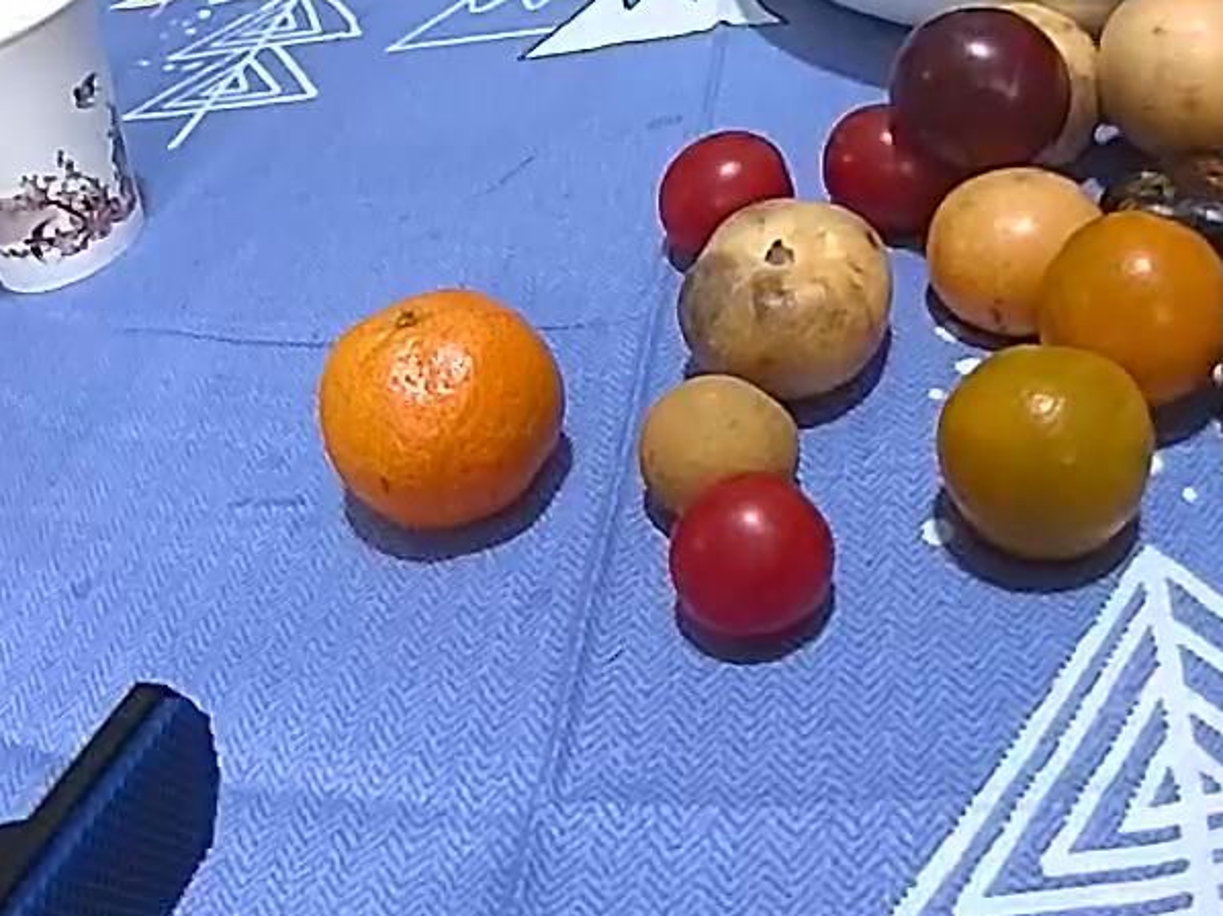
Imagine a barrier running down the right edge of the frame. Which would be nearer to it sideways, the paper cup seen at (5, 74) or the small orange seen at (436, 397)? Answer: the small orange
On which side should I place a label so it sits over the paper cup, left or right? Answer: left
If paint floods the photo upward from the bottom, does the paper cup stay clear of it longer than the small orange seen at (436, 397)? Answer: yes
